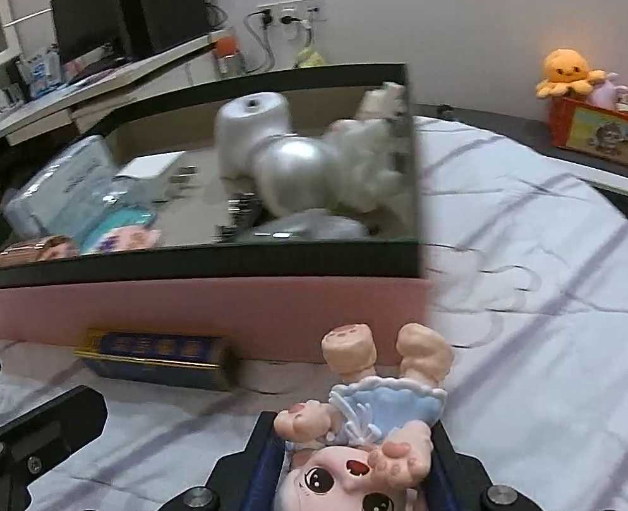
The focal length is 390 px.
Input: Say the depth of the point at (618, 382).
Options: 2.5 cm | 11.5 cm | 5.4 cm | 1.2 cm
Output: 11.5 cm
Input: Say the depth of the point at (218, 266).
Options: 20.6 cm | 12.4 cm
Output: 12.4 cm
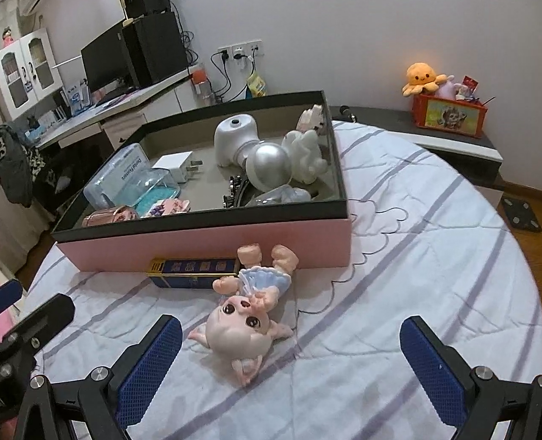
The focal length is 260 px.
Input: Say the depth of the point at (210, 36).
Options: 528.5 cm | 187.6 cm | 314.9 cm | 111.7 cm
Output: 111.7 cm
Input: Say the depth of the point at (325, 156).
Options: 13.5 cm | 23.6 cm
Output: 23.6 cm
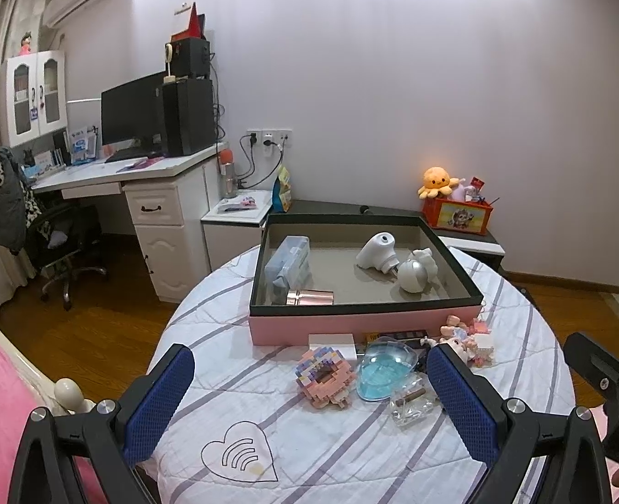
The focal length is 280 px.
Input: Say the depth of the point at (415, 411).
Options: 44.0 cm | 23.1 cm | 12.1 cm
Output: 23.1 cm
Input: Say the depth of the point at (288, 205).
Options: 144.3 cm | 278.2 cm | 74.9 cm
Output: 144.3 cm
